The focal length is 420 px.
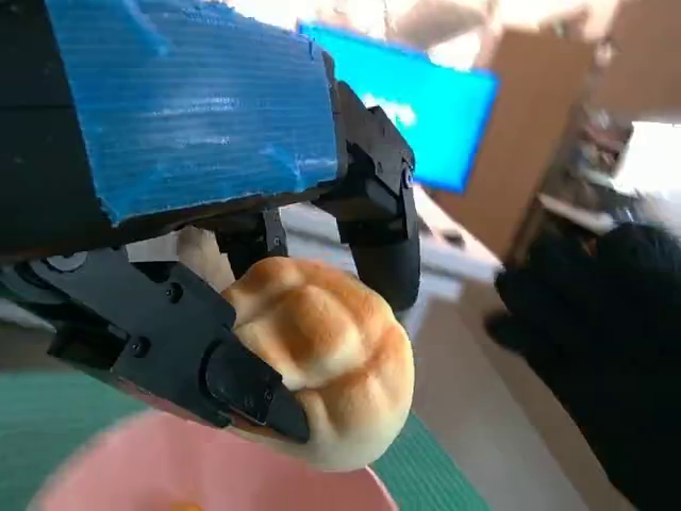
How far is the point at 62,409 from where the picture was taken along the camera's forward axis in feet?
1.183

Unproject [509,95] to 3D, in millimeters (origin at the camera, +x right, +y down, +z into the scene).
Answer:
(1432, -1372, 3492)

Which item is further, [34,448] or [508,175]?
[508,175]

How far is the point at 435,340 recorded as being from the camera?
7.822ft

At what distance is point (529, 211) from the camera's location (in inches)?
132.37

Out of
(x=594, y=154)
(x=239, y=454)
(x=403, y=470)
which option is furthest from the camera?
(x=594, y=154)

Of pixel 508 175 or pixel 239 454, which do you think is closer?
pixel 239 454

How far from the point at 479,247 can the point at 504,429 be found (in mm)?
990

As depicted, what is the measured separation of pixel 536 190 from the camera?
10.954ft

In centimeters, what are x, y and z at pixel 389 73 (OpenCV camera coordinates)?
(13.7, -49.7, 112.1)

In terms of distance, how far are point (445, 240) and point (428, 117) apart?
352 mm

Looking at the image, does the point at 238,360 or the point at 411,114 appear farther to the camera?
the point at 411,114

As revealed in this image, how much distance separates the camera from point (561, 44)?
324.6 cm

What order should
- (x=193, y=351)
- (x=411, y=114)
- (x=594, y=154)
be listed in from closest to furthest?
1. (x=193, y=351)
2. (x=411, y=114)
3. (x=594, y=154)

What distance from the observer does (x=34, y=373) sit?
1.265 ft

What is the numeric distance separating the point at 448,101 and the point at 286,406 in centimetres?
119.8

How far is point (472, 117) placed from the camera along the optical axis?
1.194m

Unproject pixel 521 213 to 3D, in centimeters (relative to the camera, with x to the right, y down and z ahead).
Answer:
(150.2, -36.8, 341.9)

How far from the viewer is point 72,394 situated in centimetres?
37.8

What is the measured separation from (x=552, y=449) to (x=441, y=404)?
50.3 centimetres

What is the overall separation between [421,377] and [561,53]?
2.846 metres

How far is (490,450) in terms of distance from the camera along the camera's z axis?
1.650 metres

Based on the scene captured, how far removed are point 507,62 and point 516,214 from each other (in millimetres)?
1304
